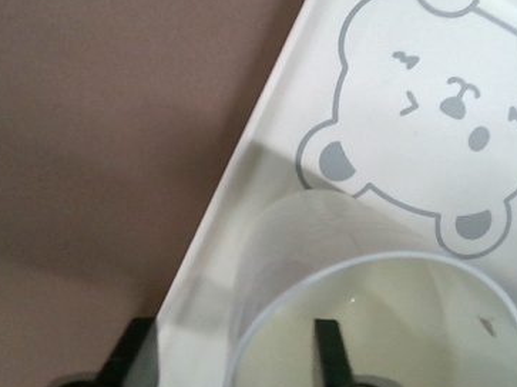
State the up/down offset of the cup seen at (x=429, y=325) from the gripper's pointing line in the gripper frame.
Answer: 0.7 cm up
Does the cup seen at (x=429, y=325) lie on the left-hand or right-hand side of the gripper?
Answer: right
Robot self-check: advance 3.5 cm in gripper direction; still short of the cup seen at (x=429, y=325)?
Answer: no
